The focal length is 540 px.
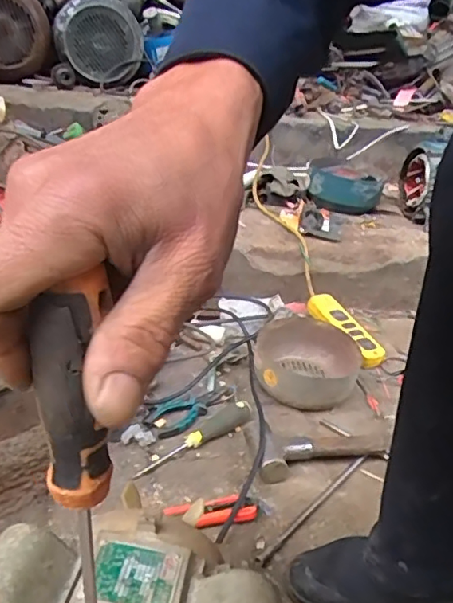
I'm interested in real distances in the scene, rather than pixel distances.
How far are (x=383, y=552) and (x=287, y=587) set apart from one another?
0.16m

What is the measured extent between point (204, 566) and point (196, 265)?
304 mm

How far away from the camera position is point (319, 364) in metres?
1.01

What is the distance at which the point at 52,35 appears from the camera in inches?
63.41

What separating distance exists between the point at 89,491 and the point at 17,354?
67 mm

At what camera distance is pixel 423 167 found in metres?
1.37

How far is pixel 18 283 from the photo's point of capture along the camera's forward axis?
0.554 ft

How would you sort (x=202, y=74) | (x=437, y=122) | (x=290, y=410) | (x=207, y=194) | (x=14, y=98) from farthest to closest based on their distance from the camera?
(x=437, y=122) → (x=14, y=98) → (x=290, y=410) → (x=202, y=74) → (x=207, y=194)

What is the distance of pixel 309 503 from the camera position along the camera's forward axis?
2.283 ft

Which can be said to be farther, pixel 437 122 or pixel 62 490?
pixel 437 122

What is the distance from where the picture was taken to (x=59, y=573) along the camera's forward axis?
0.37 m

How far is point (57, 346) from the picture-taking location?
187mm

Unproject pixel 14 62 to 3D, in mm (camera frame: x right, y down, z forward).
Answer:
(-626, -706, 1601)

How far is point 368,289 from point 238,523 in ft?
2.37

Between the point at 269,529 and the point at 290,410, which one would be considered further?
the point at 290,410

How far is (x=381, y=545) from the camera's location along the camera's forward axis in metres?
0.47

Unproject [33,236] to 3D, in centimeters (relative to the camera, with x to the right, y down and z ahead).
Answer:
(-6.1, -2.0, 16.9)

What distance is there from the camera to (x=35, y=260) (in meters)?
0.17

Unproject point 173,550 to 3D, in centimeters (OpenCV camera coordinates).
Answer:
(-4.0, 19.0, 40.6)

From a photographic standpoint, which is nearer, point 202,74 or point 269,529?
point 202,74

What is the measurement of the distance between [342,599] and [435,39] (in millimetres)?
2102

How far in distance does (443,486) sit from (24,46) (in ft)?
5.41

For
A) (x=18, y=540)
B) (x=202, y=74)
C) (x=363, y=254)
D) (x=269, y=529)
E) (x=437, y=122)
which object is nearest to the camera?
(x=202, y=74)
